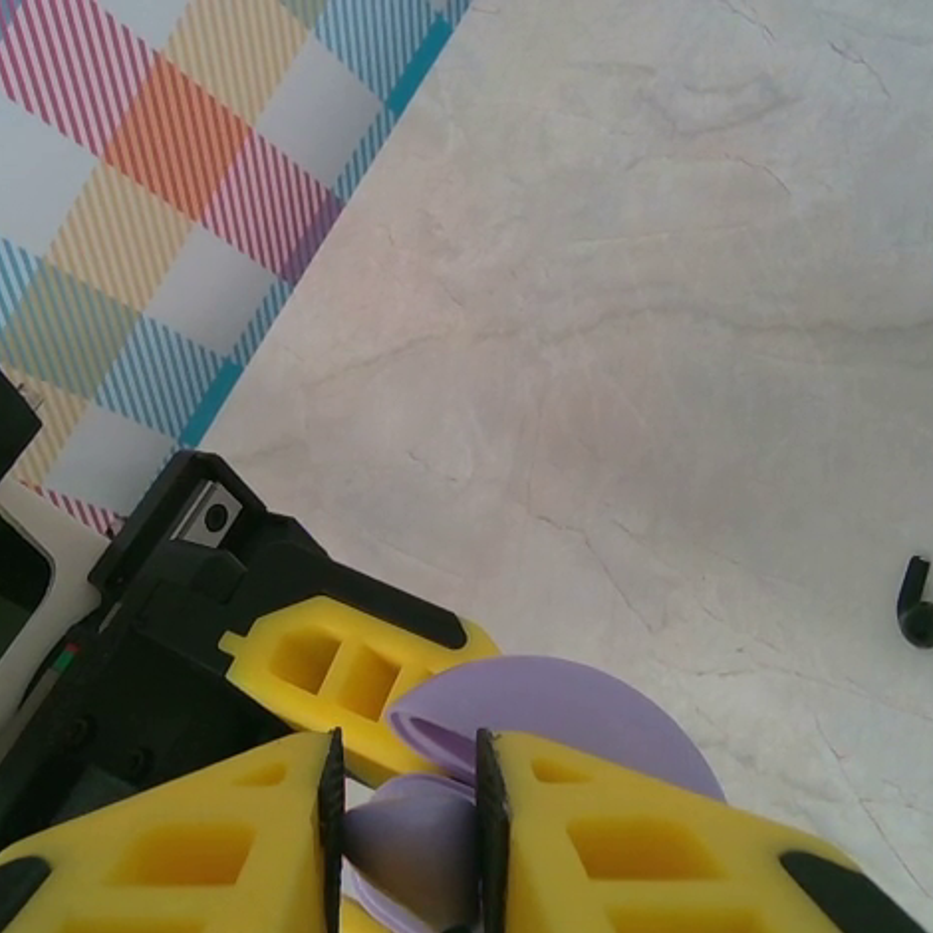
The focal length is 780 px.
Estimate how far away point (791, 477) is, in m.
0.314
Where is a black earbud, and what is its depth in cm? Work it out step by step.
Position in the image: (920, 620)
Opposite edges: (907, 571), (930, 647)
Span in pixels = sqrt((930 - 907)^2 + (647 - 571)^2) = 79 px
Real span: about 2.7 cm
Depth = focal length * real span / span in pixels = 780 * 2.7 / 79 = 26.7 cm
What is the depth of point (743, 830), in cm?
6.5
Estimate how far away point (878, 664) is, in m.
0.271
